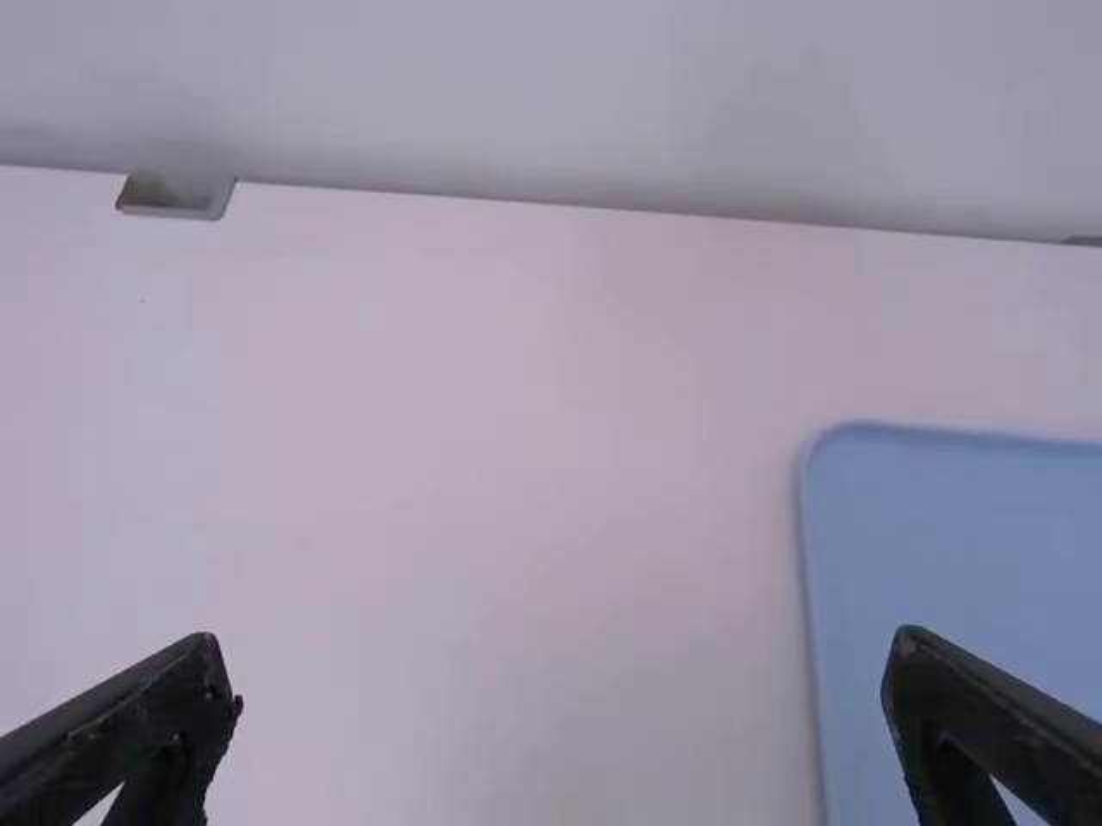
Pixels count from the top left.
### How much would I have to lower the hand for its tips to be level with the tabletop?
8.3 in.

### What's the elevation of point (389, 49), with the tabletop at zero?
3.0 in.

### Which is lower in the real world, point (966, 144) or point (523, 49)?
Point (966, 144).

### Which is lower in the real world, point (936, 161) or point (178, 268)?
Point (178, 268).

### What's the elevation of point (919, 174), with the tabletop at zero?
1.1 in.

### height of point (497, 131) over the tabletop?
1.2 in.

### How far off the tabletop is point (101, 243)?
0.0 in.

